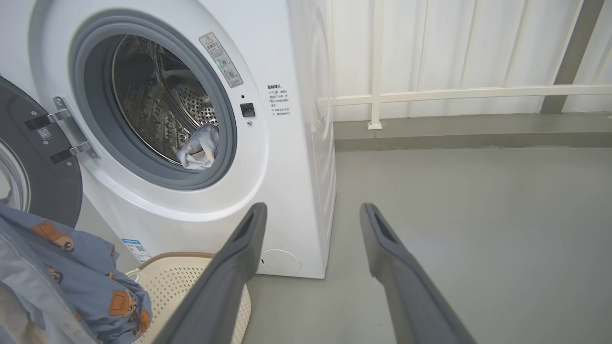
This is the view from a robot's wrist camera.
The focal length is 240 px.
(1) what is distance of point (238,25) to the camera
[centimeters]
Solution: 29.8
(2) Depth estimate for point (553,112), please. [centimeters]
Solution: 102.8
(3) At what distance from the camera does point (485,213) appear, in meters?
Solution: 0.688
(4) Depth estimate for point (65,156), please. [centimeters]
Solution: 44.5
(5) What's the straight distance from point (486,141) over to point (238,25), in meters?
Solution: 1.083
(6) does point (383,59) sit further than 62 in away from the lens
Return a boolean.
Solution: false
